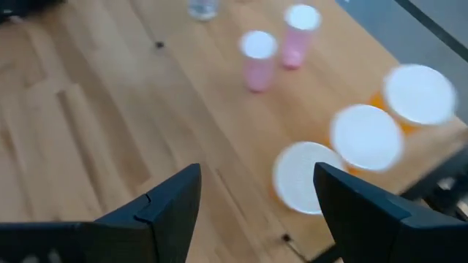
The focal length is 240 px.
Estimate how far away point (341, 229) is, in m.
0.083
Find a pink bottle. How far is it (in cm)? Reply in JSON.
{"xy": [259, 46], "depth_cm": 18.7}
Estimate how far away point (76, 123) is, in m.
0.400
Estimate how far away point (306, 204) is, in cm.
14.3
